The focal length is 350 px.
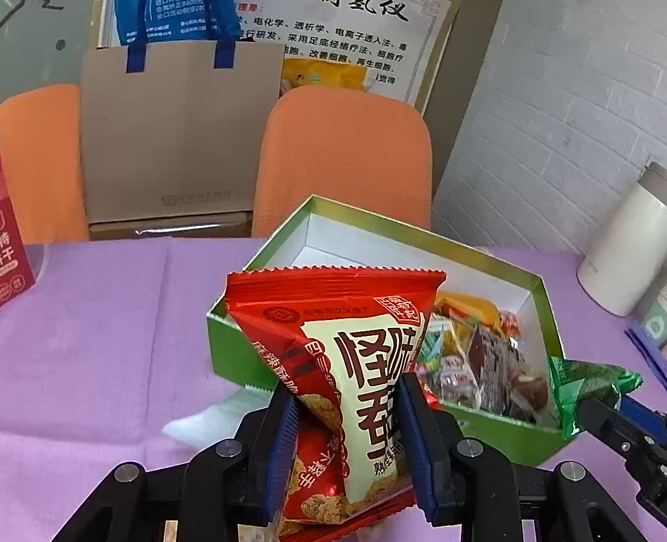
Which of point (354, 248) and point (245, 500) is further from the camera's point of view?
point (354, 248)

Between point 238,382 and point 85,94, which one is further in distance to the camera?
point 85,94

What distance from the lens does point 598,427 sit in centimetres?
13.2

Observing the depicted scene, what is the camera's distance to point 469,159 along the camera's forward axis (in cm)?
96.6

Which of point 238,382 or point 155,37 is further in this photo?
point 155,37

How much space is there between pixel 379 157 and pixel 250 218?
0.31 m

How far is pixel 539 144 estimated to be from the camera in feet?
2.27

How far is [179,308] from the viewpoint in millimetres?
300

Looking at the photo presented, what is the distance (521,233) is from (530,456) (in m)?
0.69

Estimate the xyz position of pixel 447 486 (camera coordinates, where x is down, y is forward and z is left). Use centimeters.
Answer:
(4.8, 6.4, -2.5)

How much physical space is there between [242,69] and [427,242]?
20.18 inches

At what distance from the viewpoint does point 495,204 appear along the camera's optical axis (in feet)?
2.84

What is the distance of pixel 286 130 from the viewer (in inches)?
23.33

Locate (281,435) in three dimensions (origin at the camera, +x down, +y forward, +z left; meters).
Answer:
(0.043, 0.084, 0.014)

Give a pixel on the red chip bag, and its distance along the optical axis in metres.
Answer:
[341,364], 0.093 metres

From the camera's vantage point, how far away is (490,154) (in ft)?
2.87

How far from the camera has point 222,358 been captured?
0.788ft

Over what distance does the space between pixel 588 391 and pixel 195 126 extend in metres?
0.72
